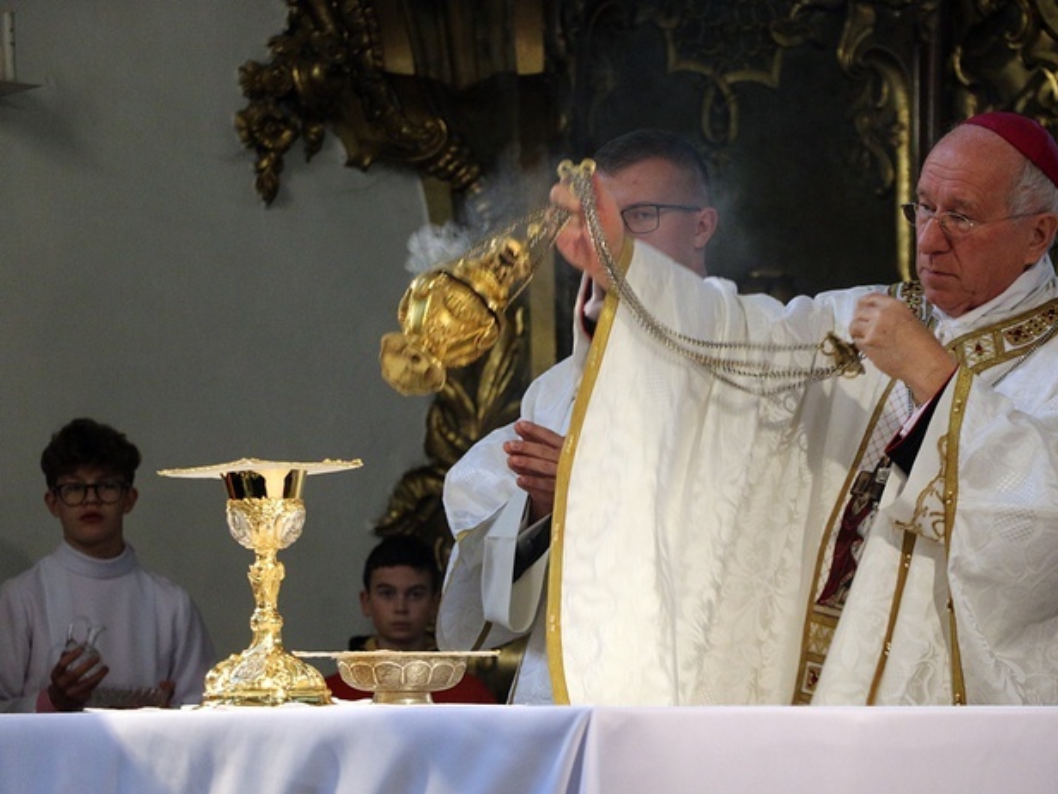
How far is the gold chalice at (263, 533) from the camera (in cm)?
592.2
